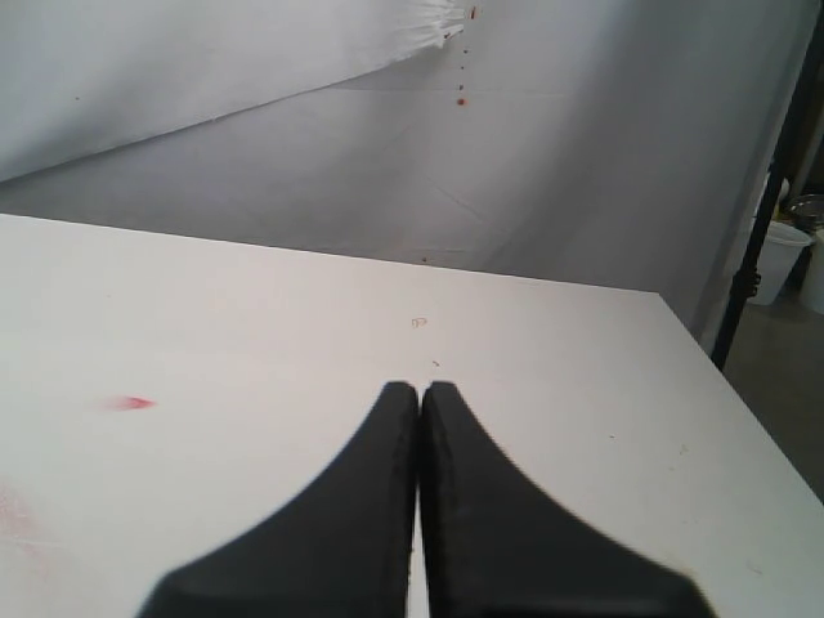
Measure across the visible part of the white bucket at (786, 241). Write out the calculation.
Actual size: about 32.2 cm
Opposite edges: (768, 305), (792, 227)
Apparent size = sqrt((792 - 768)^2 + (305 - 227)^2) = 82 px
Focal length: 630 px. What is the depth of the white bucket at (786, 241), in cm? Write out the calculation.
Distance = focal length * actual size / apparent size = 630 * 32.2 / 82 = 247.4 cm
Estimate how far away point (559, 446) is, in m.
0.46
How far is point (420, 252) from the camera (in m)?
1.02
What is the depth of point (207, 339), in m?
0.52
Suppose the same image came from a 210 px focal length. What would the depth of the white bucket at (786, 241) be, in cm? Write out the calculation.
Distance = focal length * actual size / apparent size = 210 * 32.2 / 82 = 82.5 cm
